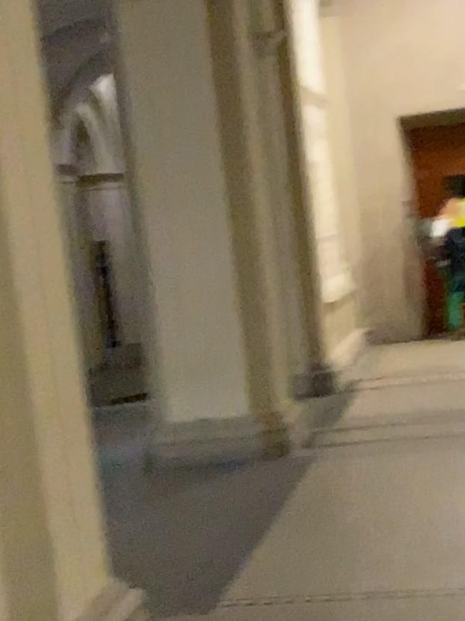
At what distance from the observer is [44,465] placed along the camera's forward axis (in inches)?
164

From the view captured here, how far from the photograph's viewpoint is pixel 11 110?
406 centimetres

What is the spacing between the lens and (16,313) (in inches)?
161

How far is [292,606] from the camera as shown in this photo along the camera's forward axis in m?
4.67

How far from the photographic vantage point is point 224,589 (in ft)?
16.2
